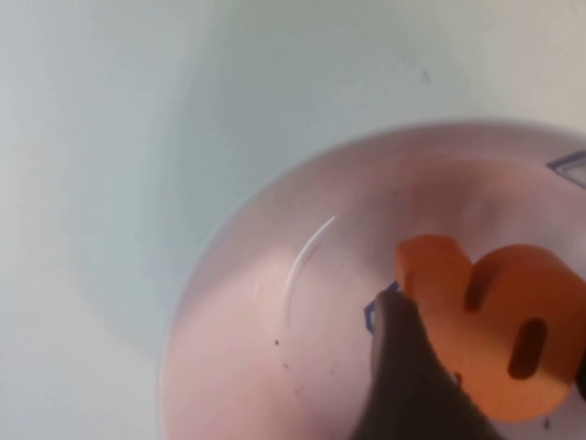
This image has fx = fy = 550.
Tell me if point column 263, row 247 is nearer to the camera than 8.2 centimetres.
No.
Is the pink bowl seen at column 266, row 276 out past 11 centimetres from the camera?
Yes.
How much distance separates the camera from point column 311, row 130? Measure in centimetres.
Its depth is about 15.4 centimetres.
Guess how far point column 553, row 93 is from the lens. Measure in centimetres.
That's 14.1 centimetres.
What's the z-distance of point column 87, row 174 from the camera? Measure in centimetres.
17.0 centimetres or so.
